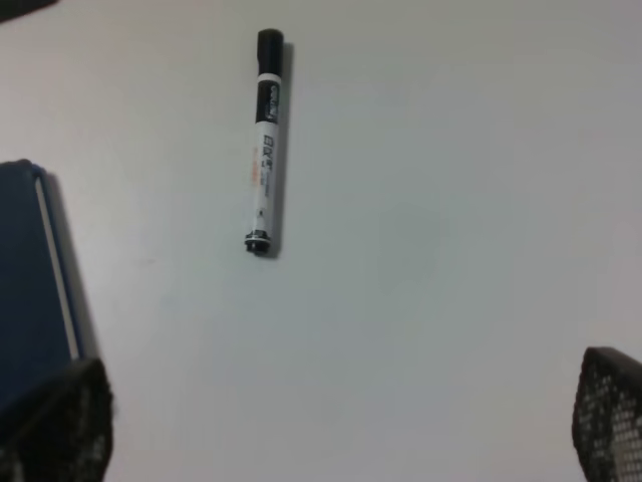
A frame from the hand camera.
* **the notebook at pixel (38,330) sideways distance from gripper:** 6.3 in to the left
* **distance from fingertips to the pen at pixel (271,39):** 12.1 in
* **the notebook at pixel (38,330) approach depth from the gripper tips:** 7.9 in
